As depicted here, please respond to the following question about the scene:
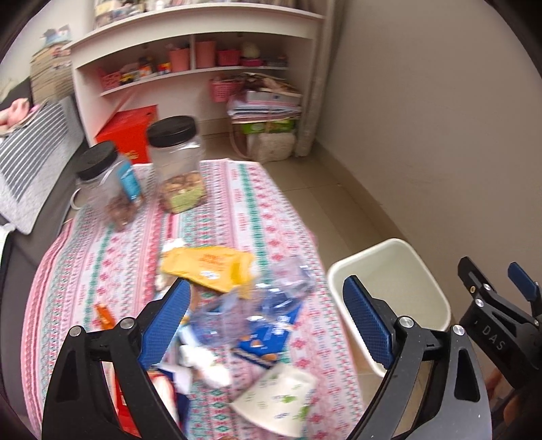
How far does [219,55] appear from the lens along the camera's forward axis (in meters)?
0.744

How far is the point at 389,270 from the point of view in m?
0.410

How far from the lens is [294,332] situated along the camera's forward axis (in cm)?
25.8

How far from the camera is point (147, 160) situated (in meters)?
0.814

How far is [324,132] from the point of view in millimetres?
955

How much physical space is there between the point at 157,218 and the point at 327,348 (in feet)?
1.231

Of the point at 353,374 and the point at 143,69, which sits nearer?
the point at 353,374

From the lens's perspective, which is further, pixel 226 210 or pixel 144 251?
pixel 226 210

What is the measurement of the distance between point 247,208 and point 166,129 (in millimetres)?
211

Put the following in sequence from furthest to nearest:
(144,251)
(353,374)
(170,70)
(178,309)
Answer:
1. (170,70)
2. (144,251)
3. (353,374)
4. (178,309)

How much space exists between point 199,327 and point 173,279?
0.244ft

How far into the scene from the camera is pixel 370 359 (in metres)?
0.224

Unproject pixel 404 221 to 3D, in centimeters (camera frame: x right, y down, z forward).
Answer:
(48.1, -0.9, 61.6)

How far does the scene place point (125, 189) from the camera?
318 mm

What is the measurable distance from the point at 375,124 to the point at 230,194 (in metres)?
0.610

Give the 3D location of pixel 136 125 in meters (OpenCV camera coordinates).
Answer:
(-0.548, -0.415, 0.679)

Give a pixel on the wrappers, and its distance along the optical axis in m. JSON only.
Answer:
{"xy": [237, 304], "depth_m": 0.266}

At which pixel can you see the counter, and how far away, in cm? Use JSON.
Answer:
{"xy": [102, 264], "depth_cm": 29.2}

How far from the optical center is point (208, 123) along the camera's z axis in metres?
1.132
